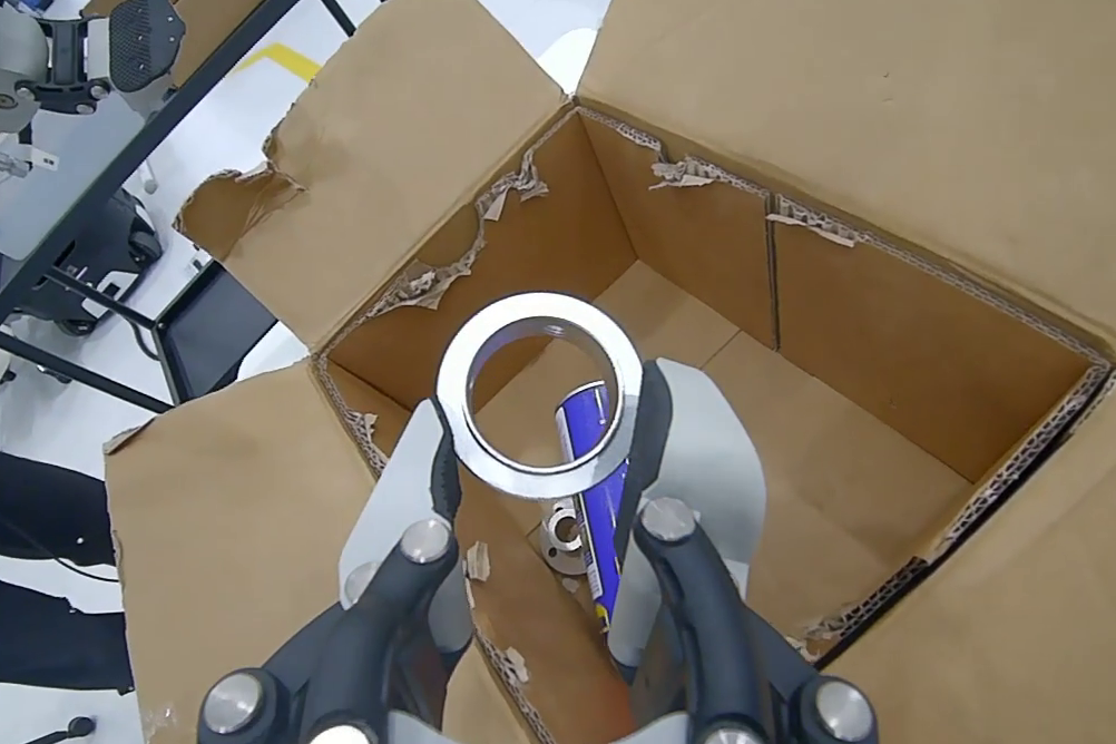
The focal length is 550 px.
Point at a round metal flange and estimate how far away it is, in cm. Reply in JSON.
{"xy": [526, 315], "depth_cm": 13.5}
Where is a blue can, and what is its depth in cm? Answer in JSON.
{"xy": [580, 417], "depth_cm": 35.2}
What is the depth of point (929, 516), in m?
0.309
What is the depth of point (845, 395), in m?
0.352
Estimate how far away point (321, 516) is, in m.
0.256
